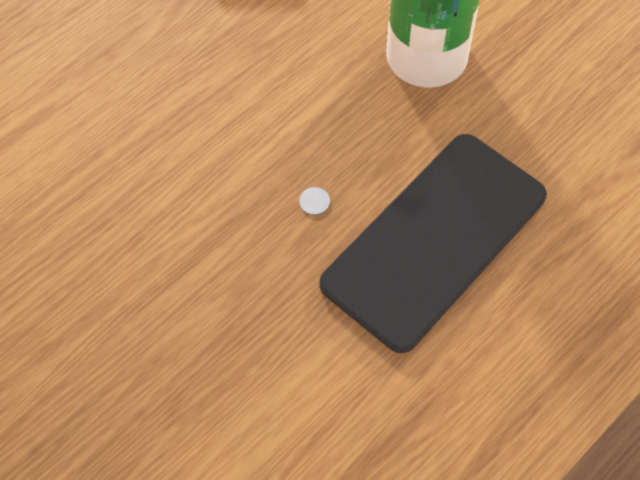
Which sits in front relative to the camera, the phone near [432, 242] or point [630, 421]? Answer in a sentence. The nearer one is the phone near [432, 242].
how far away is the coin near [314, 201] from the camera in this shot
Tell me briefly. Maybe 65.5 cm.
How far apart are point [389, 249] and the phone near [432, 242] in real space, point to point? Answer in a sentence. I'd say 2.9 cm.
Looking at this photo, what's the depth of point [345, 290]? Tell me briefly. Depth: 61.8 cm.
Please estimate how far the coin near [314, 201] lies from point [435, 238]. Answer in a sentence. They're about 8.6 cm apart.
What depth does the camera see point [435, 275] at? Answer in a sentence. It's about 62.2 cm away.
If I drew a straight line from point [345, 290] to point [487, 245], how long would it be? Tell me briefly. approx 9.8 cm
